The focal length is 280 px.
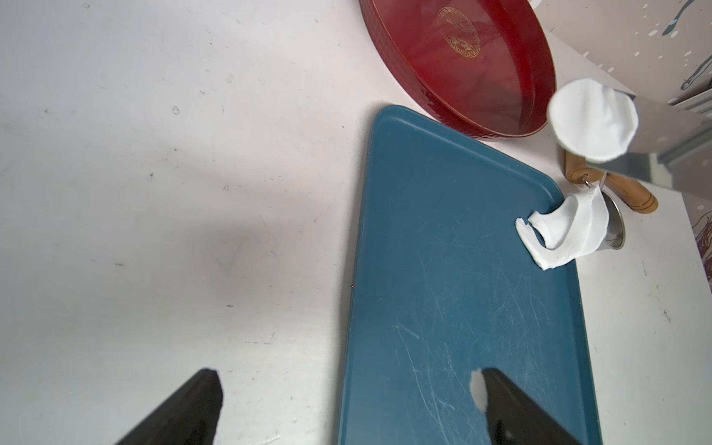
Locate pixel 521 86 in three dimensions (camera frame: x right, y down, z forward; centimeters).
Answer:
(22.9, -17.7, 39.0)

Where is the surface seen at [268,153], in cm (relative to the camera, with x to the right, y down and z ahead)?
(-6.6, -4.9, 20.9)

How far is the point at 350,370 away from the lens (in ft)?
0.61

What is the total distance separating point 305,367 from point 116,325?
0.353 ft

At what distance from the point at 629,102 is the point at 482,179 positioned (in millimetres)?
120

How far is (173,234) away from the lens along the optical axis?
170 millimetres

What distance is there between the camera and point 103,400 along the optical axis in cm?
13.9

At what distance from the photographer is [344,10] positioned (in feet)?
0.92

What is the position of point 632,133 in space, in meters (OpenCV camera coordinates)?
(0.203, -0.061, 0.207)

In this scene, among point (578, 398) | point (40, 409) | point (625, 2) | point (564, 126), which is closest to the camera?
point (40, 409)

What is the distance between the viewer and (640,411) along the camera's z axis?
32.6cm

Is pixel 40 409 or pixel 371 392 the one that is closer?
pixel 40 409

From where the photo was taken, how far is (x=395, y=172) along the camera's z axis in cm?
24.8

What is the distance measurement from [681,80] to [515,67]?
19.23 inches

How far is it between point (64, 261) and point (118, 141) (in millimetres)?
71

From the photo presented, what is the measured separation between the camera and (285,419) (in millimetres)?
170

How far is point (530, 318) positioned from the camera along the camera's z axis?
0.902ft

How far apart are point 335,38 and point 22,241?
0.862 ft

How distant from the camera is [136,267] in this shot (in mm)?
158

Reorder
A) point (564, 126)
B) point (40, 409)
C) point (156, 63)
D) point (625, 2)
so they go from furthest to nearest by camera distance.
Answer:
point (625, 2), point (564, 126), point (156, 63), point (40, 409)

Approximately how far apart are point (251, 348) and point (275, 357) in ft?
0.05

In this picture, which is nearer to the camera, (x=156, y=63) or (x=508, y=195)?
(x=156, y=63)

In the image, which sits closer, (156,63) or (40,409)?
(40,409)
